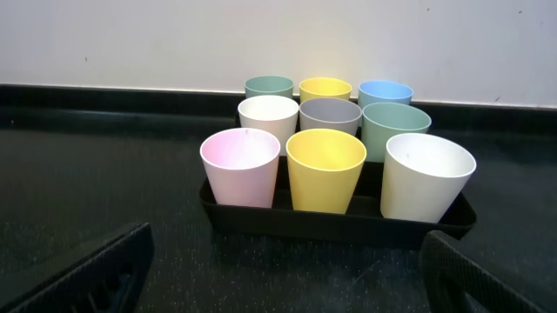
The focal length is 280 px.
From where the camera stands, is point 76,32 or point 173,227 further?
point 76,32

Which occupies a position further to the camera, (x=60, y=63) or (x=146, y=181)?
(x=60, y=63)

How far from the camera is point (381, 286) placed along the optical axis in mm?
262

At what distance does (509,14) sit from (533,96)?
0.17m

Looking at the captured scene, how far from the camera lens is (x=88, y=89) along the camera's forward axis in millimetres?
590

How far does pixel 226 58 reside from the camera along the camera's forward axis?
550 millimetres

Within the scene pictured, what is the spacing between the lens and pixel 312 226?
0.29 m

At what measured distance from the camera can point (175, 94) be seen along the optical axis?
22.45 inches

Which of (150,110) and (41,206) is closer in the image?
(41,206)

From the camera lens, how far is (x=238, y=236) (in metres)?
0.31

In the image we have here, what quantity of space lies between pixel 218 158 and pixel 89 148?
0.30 metres

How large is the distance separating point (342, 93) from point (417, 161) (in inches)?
6.18

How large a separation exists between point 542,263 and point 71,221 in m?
0.52

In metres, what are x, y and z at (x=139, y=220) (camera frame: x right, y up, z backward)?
(-0.159, -0.075, -0.334)

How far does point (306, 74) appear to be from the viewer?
0.55 metres

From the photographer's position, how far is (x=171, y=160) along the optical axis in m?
0.44

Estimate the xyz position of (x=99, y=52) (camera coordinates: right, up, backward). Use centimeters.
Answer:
(-35.3, 21.3, -56.8)

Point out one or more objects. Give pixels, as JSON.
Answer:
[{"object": "pink cup", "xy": [241, 165]}]
